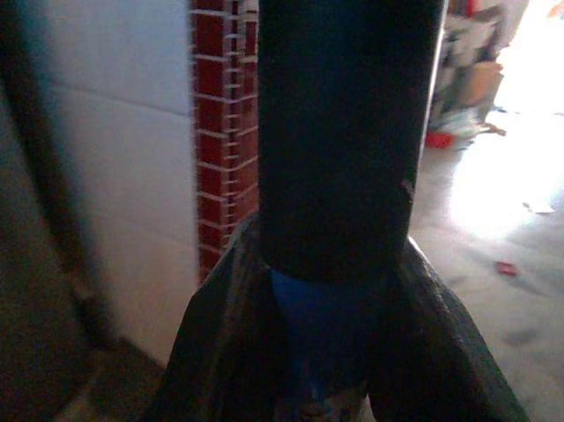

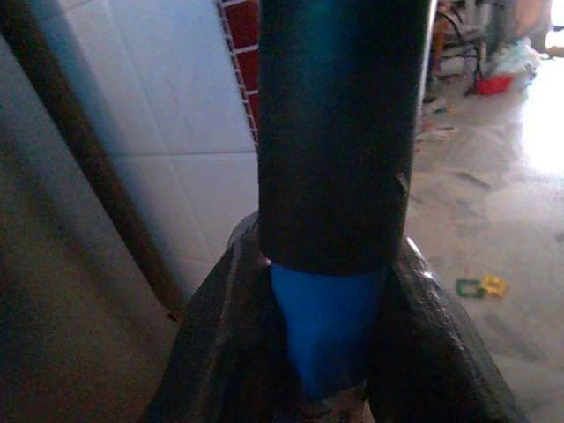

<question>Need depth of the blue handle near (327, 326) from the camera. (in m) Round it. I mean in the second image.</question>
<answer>0.06m</answer>
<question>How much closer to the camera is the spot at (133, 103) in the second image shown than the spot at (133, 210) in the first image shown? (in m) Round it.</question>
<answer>0.09m</answer>
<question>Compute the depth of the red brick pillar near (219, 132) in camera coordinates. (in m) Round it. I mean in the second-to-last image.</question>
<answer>0.47m</answer>
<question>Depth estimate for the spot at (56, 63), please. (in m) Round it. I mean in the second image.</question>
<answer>0.60m</answer>
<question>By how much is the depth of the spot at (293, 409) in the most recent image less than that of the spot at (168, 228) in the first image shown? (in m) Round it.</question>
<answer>0.56m</answer>
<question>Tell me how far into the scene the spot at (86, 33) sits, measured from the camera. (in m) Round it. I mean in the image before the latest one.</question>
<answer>0.53m</answer>
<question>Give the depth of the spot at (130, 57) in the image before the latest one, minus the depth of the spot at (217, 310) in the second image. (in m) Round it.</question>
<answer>0.45m</answer>
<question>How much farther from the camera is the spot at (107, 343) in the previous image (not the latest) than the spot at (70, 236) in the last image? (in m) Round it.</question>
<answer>0.36m</answer>
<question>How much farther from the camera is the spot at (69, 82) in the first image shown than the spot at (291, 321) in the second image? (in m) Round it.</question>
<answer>0.54m</answer>
